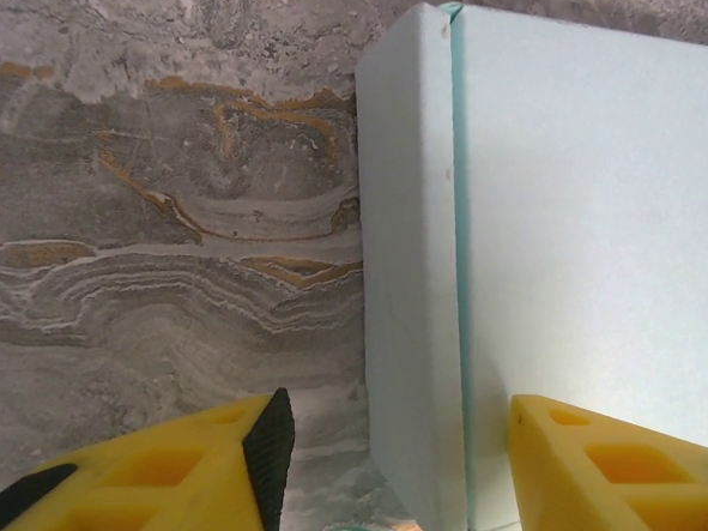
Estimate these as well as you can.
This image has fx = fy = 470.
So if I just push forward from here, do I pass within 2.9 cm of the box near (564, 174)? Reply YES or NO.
NO

